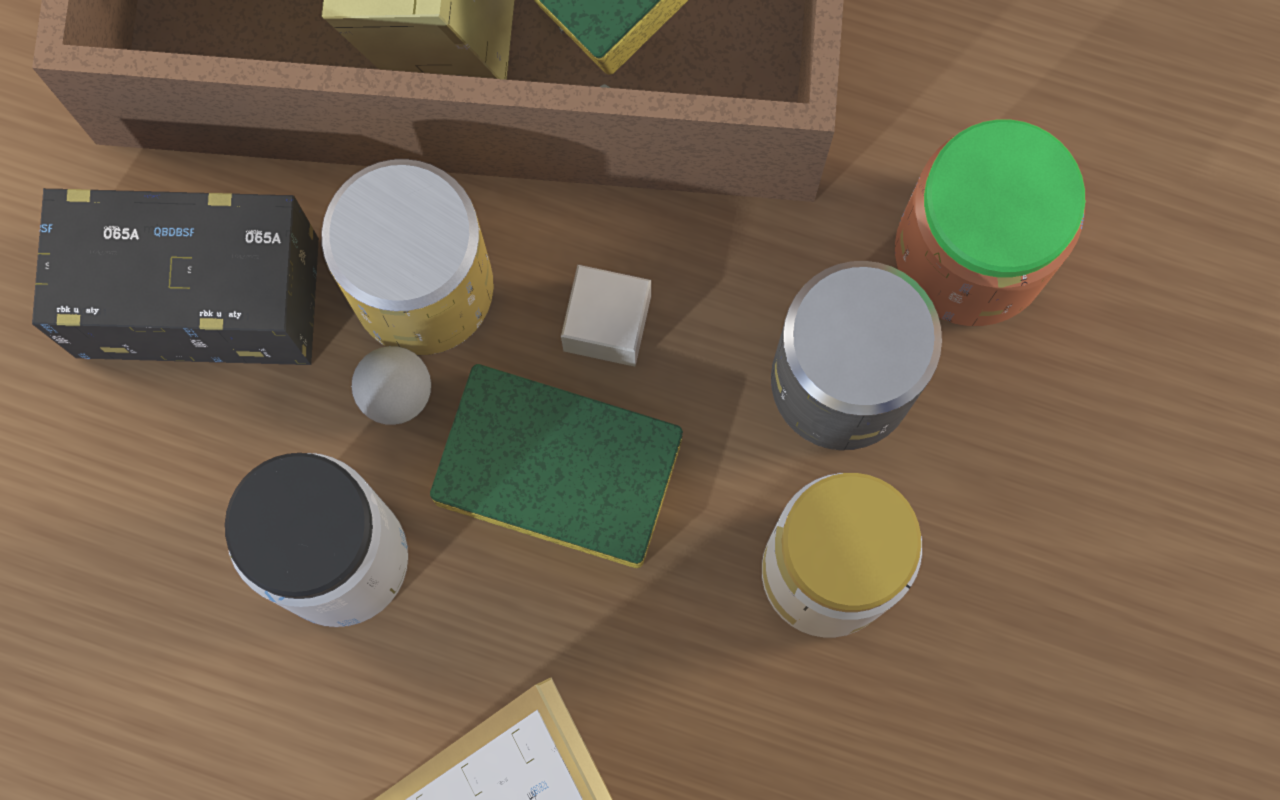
For this image, determine the depth of the can at (x=854, y=354). Report lengths in m. Estimated at 0.992 metres.
depth from camera for the box at (x=176, y=276)
Report lengths in m. 1.028 metres or so.
Guess how far the block at (x=606, y=315) is from the lens. Report lengths in m. Roughly 1.069 metres from the viewpoint.
Check: the sponge at (x=556, y=465) nearer than 0.7 metres to camera? (yes/no) no
